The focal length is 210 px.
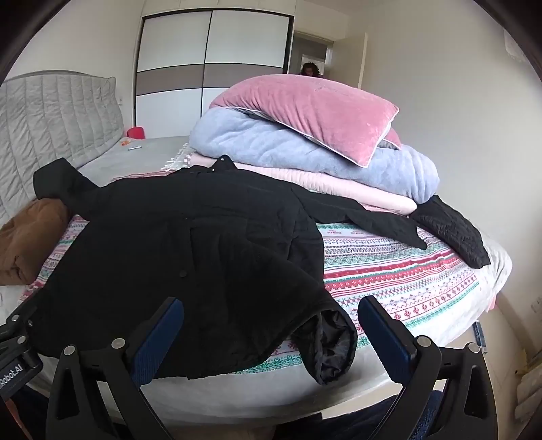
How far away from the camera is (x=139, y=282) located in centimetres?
31.1

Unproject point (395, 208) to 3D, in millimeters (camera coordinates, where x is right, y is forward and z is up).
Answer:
(434, 637, 100)

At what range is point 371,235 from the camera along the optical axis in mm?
511

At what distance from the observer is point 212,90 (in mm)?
1955

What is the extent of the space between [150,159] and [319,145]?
2.824 feet

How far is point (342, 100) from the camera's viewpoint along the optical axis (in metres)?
0.589

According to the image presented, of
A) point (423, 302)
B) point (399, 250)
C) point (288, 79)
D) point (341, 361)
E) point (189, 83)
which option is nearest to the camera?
point (341, 361)

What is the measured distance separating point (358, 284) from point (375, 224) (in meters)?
0.220

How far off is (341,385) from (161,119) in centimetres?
284.3

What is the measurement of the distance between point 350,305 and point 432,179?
57.2 centimetres

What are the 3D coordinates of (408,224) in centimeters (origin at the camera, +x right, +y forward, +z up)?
(42.8, 55.6, 4.1)

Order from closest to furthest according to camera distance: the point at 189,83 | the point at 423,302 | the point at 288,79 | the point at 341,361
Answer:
the point at 341,361 → the point at 423,302 → the point at 288,79 → the point at 189,83

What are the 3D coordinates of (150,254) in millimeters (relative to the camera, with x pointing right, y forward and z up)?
(-246, 370, -34)

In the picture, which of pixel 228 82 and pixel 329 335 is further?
pixel 228 82

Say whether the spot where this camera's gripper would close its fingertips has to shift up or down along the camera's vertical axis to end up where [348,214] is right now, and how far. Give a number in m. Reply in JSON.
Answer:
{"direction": "up", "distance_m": 0.096}

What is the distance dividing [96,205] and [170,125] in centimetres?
222.1

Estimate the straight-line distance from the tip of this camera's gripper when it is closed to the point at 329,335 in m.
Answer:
0.113

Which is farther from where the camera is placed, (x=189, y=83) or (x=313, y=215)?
(x=189, y=83)

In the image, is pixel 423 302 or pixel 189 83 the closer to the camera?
pixel 423 302

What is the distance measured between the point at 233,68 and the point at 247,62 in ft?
0.611

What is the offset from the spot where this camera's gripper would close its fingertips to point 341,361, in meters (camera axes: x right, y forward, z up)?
(0.072, 0.054, -0.094)

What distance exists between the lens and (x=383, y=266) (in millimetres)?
413

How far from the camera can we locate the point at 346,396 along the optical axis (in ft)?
0.722

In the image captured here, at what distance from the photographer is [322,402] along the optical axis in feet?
0.707

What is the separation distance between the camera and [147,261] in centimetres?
35.2

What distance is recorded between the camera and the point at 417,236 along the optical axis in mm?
510

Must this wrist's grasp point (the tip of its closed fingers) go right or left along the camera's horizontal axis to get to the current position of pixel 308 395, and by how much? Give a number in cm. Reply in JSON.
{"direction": "right", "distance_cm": 4.7}
